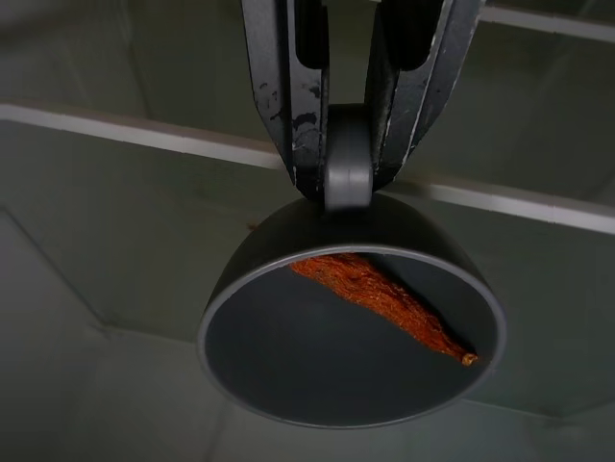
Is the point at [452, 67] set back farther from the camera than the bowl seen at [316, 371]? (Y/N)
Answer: N
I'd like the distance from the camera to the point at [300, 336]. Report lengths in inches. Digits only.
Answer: 6.5
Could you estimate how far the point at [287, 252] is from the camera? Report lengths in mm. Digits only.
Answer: 83
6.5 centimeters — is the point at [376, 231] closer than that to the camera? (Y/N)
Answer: N
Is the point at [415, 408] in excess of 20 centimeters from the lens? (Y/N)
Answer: N
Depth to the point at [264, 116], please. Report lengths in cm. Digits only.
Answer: 7.4
